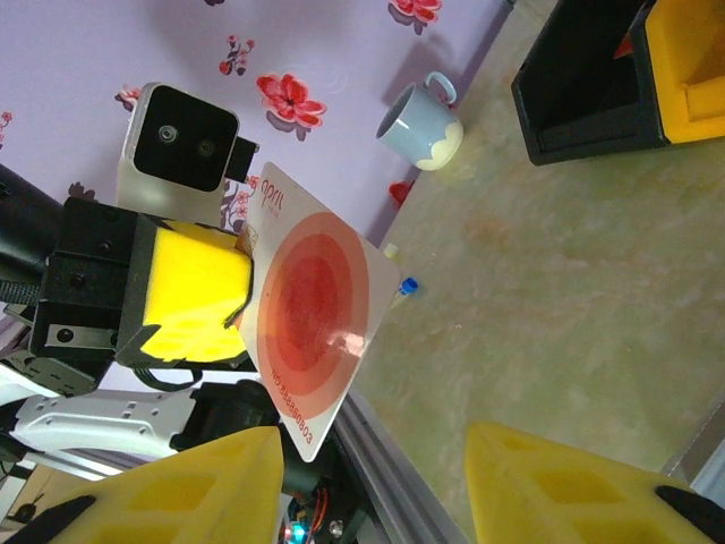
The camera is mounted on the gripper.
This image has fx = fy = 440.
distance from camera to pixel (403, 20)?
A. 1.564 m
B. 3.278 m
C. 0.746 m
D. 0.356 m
C
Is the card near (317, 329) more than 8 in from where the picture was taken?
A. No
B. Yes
A
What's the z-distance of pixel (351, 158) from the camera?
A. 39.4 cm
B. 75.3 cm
B
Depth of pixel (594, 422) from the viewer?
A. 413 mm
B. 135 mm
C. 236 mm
C
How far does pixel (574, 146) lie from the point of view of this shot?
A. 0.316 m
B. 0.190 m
A
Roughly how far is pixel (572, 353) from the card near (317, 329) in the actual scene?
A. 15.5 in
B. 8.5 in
B
